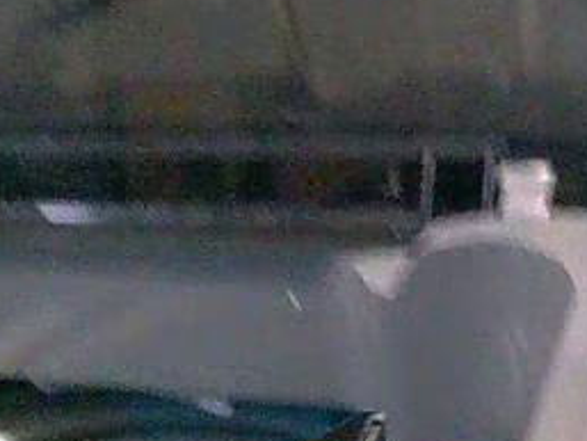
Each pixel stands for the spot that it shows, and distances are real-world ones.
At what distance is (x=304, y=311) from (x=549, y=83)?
10.9cm

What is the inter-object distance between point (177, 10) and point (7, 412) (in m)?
0.226

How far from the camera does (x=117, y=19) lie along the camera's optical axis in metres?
0.342

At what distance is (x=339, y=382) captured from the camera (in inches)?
12.47

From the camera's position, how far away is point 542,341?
227 millimetres

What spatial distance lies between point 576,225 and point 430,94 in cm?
7.0

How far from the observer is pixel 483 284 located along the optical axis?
25.3cm

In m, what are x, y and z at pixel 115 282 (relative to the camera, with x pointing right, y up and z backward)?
(-0.062, -0.023, -0.343)

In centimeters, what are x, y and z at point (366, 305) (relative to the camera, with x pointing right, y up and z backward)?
(2.3, -2.6, -29.0)

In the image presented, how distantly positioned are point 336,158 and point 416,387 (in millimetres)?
76

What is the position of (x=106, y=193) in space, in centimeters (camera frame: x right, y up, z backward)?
(-6.5, 0.9, -34.7)

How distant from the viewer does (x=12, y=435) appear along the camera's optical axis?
45.4 centimetres

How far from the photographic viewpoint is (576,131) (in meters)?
0.263

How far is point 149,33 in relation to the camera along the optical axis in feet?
1.111

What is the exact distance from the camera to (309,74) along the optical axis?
31.2cm

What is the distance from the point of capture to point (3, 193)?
1.219ft
